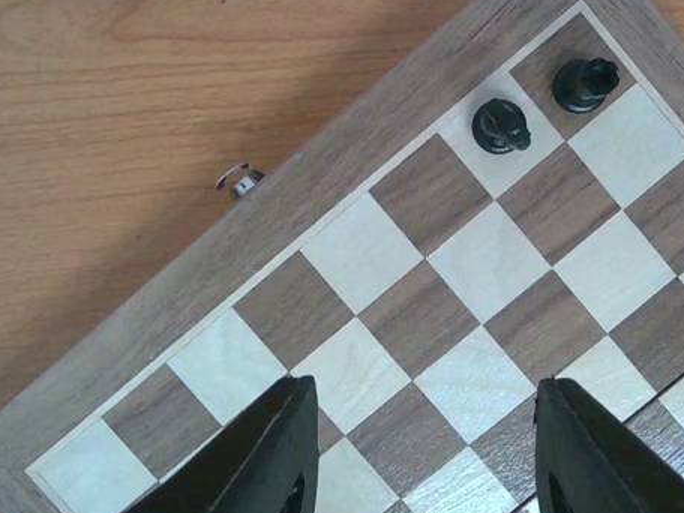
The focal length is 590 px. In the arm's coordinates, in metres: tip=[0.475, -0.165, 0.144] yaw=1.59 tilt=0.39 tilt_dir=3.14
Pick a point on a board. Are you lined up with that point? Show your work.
Board: at (642, 255)
Spot straight below the gripper: (426, 291)
Gap right in the image ≈ 0.072 m
Gap up in the image ≈ 0.013 m
Image right, in the arm's axes = (cos(yaw), sin(yaw)) = (cos(1.59), sin(1.59)) = (-0.019, 1.000)
Image up, in the arm's axes = (-sin(yaw), cos(yaw)) = (-1.000, -0.019)
Move = gap right · image right + gap up · image up = 0.072 · (-0.019, 1.000) + 0.013 · (-1.000, -0.019) = (-0.014, 0.072) m
Target = tip + move = (0.475, -0.165) + (-0.014, 0.072) = (0.461, -0.093) m
Distance to move = √((-0.014)² + 0.072²) = 0.073 m
Lined up (within 0.02 m)? 0.073 ≥ 0.02, so no
